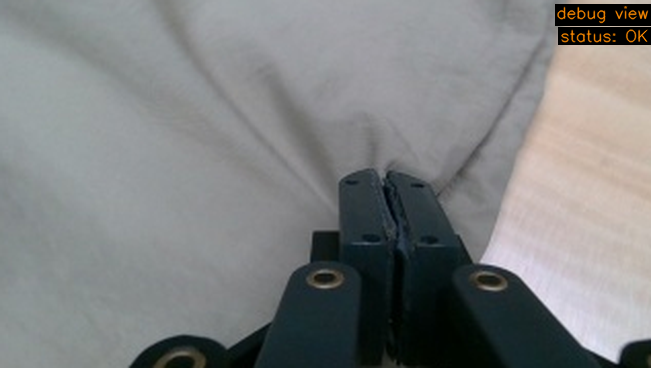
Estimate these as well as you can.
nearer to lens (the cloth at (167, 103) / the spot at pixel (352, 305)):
spot at pixel (352, 305)
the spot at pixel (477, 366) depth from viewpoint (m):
0.06
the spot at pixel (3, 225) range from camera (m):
0.11
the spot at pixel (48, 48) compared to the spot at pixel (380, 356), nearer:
spot at pixel (380, 356)
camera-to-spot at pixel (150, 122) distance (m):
0.11
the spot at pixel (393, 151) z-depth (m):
0.11
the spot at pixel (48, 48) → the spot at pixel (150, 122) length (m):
0.04
